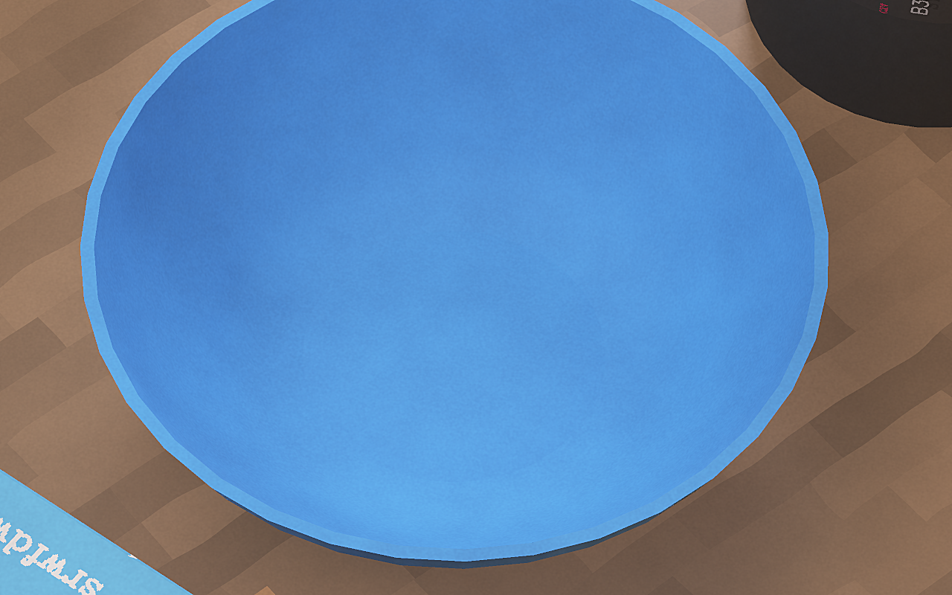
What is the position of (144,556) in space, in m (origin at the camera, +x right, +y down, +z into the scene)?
(-0.074, 0.058, 0.868)

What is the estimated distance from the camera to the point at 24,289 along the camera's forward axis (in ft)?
2.98

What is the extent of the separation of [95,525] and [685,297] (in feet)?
0.47

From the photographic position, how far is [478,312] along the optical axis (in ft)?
2.96

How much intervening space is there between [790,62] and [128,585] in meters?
0.36

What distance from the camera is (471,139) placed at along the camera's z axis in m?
0.92

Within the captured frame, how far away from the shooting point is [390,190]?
91.8cm

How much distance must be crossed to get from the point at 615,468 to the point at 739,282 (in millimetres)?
52

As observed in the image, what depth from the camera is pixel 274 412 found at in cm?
88.4

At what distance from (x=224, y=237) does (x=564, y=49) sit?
9.1 centimetres

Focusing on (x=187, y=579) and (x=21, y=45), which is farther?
(x=21, y=45)

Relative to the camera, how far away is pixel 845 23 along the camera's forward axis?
3.009ft

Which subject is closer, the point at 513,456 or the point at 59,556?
the point at 59,556

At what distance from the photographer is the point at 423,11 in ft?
2.98

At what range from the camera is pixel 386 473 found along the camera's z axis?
2.875ft

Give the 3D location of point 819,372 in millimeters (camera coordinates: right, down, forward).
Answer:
(79, 17, 898)

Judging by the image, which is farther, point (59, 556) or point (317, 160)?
point (317, 160)

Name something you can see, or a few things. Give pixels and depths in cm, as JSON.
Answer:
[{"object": "bowl", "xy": [454, 268], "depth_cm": 90.9}]
